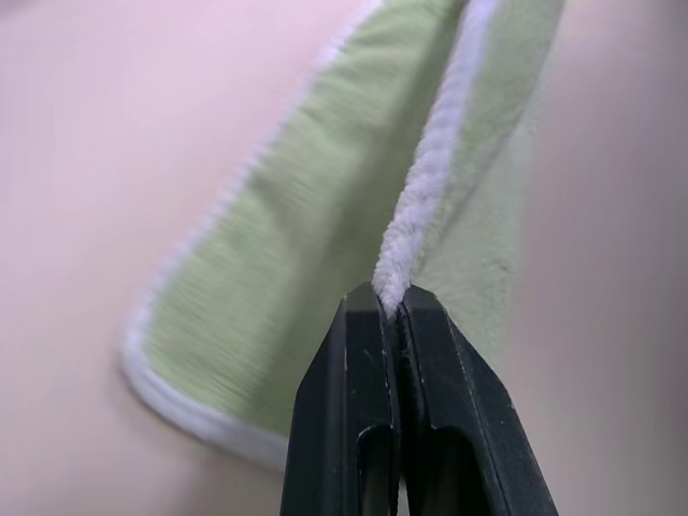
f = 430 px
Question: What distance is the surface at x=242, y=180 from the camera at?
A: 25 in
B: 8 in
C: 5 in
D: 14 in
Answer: B

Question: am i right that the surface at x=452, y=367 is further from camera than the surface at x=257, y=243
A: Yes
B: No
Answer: B

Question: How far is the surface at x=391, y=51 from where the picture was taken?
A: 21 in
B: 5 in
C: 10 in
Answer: C

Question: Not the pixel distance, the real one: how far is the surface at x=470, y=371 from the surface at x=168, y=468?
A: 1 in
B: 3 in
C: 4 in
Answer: C

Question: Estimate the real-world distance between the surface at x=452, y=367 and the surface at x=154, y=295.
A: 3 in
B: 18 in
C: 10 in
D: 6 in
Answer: D

